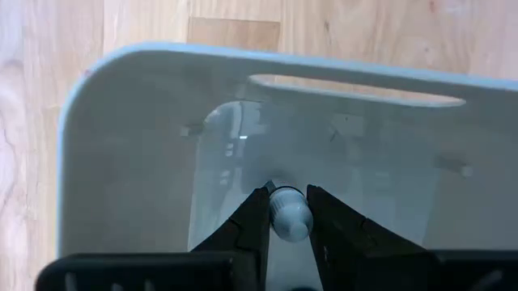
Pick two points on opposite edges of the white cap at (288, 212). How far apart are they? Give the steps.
Physical size ≈ 2.0 cm
Endpoints: (279, 189), (300, 240)
Apparent size = √((300 - 279)² + (240 - 189)²) = 55 px
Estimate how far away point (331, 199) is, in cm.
9.1
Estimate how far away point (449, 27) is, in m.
0.113
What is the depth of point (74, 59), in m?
0.132
